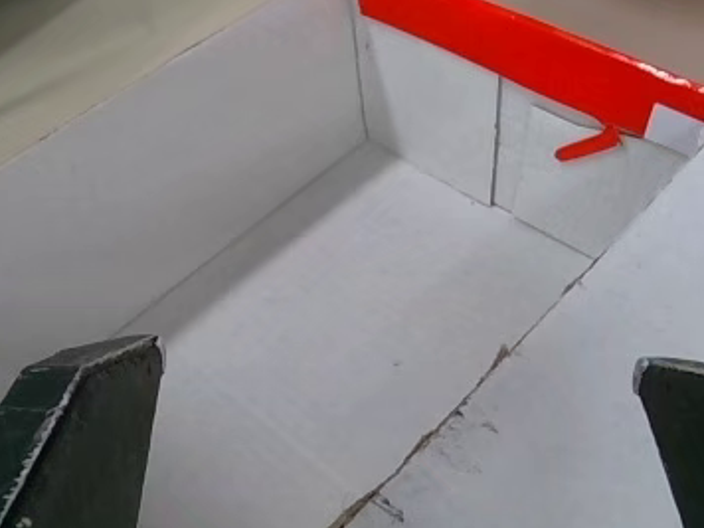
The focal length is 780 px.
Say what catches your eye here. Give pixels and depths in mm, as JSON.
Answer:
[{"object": "white shoebox", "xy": [315, 311], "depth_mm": 276}]

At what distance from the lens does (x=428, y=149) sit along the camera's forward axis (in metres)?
0.30

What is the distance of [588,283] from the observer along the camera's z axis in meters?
0.16

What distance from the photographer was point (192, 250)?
11.43 inches

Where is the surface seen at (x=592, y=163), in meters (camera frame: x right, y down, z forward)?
(0.077, -0.032, 0.254)

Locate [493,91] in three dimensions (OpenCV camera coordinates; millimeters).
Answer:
(47, -57, 267)

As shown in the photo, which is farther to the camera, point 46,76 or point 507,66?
point 46,76

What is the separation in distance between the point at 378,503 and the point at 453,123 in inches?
7.30

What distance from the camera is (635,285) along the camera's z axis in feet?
0.54

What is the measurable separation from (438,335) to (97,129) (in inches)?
4.97

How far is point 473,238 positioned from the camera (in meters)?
0.29

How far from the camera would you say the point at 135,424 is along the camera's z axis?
0.09m

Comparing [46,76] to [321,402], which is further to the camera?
[46,76]

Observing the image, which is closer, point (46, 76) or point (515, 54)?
point (515, 54)

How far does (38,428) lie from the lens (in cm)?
6.7

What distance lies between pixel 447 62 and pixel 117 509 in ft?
0.73

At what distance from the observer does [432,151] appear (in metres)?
0.30

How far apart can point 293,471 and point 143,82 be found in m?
0.13
